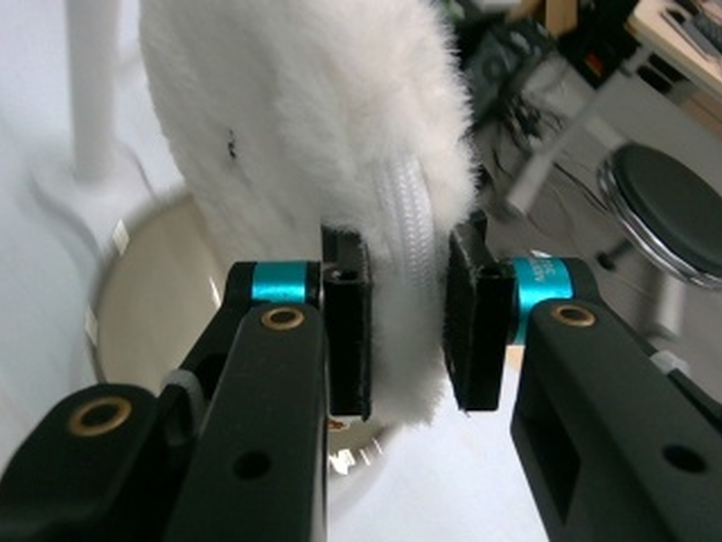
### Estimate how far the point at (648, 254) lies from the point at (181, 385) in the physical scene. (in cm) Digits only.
93.0

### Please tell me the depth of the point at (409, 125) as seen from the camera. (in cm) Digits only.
10.1

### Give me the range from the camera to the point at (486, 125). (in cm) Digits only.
178.8

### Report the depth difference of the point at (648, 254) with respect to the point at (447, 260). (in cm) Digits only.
73.4

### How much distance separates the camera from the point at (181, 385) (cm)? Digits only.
6.9

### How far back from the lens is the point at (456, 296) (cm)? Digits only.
9.7

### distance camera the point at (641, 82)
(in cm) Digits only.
156.8

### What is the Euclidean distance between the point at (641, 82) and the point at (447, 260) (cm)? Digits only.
181.4

